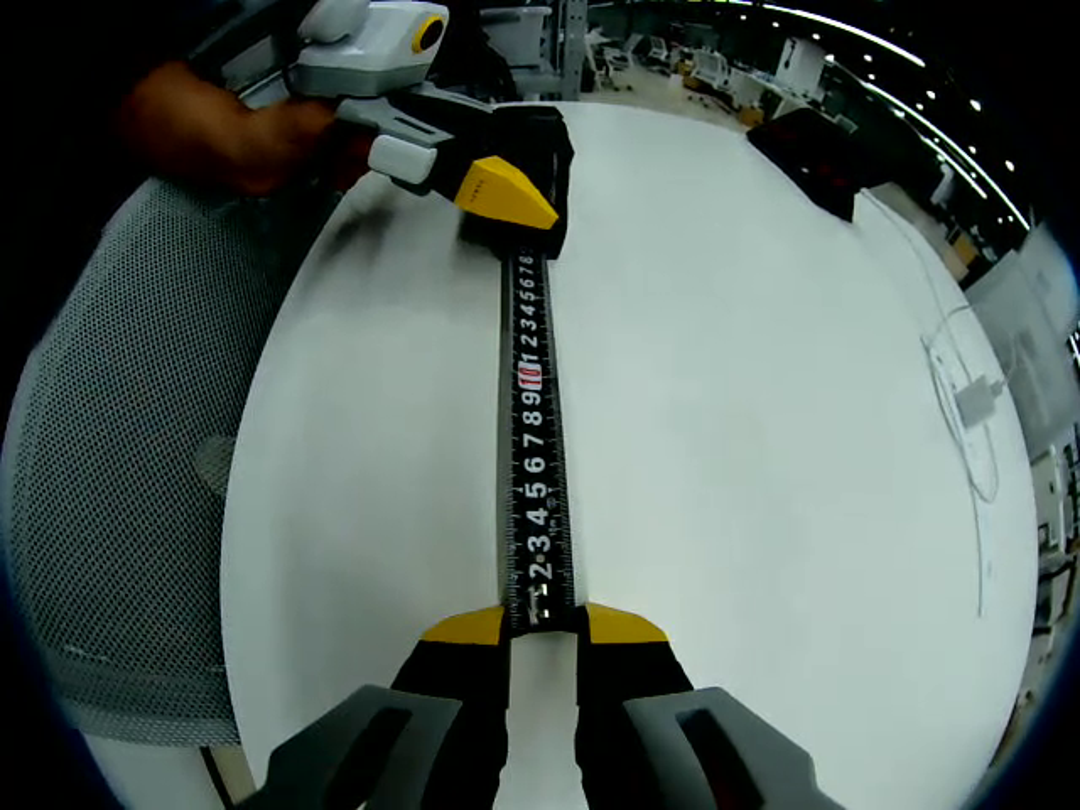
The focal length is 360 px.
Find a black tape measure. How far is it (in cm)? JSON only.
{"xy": [537, 589], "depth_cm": 10.7}
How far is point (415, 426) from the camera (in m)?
0.150
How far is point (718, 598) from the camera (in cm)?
12.3
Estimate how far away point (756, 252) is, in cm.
19.8
